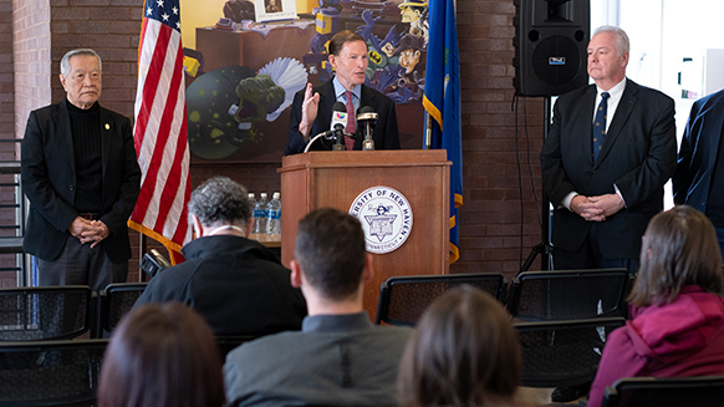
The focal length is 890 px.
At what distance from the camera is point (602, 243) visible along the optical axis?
15.5 feet

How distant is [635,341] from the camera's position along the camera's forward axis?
7.69ft

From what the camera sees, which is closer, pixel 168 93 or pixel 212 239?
pixel 212 239

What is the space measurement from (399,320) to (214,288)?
0.97 m

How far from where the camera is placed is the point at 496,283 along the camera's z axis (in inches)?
137

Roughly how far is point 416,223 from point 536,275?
690mm

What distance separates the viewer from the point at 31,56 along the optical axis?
5.99m

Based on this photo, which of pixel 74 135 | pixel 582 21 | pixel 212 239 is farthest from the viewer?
pixel 582 21

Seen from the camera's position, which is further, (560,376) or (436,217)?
(436,217)

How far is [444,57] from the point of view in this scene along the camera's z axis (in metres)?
5.38

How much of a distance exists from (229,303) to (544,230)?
10.5 feet

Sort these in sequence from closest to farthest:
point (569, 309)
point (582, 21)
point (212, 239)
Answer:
point (212, 239) → point (569, 309) → point (582, 21)

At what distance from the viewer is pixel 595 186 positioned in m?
4.73

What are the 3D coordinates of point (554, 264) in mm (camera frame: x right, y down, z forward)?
(1066, 339, 5000)

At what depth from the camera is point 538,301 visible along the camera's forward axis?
3.49m

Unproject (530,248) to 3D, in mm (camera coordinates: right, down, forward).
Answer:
(1187, 316, 6339)

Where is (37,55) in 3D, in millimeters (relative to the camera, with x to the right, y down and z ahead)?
(-2111, -965, 5706)

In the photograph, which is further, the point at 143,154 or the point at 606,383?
the point at 143,154

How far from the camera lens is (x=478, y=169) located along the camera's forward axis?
6154 millimetres

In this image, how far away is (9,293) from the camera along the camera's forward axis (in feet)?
9.86

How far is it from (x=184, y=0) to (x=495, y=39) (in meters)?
2.11

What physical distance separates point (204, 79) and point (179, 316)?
434 centimetres

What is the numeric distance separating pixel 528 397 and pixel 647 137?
148 cm
